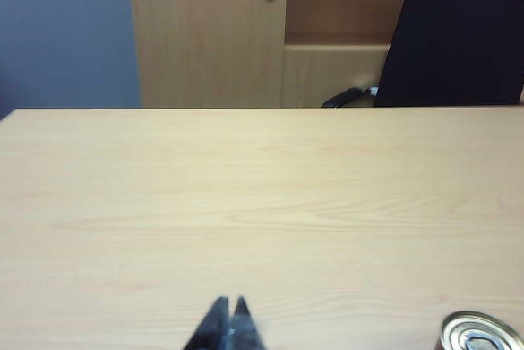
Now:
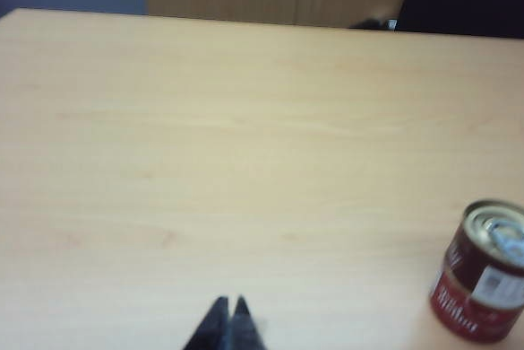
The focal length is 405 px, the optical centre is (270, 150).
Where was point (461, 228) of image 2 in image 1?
[440, 342]
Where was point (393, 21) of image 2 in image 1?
[375, 89]
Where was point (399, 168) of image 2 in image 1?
[386, 259]
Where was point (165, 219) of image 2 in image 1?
[159, 337]
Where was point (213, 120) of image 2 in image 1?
[205, 219]
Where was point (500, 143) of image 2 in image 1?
[481, 223]
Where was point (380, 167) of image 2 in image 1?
[367, 260]
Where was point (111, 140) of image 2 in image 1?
[107, 249]
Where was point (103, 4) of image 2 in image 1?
[99, 86]
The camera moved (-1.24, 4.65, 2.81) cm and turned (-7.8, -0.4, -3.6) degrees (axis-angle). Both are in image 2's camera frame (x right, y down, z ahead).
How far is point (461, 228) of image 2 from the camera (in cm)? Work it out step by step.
In image 1: (440, 342)
Lens distortion: small
With the camera's turn undone = (440, 342) rotated by (7.8, 0.4, 3.6) degrees = (424, 288)
Shift in y = 288 - 228 = 60 px
Pixels from centre = 288 - 150 = 138 px
Depth = (focal length * move down - pixels from centre * move ahead) / shift = (405 * 4.65 - 138 * 2.81) / 60 = (1883.25 - 387.78) / 60 = 1495.47 / 60 = 24.9 cm
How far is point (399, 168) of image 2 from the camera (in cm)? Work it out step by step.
In image 1: (386, 259)
Lens distortion: small
With the camera's turn undone = (386, 259) rotated by (7.8, 0.4, 3.6) degrees = (381, 209)
Shift in y = 209 - 168 = 41 px
Pixels from centre = 209 - 150 = 59 px
Depth = (focal length * move down - pixels from centre * move ahead) / shift = (405 * 4.65 - 59 * 2.81) / 41 = (1883.25 - 165.79) / 41 = 1717.46 / 41 = 41.9 cm
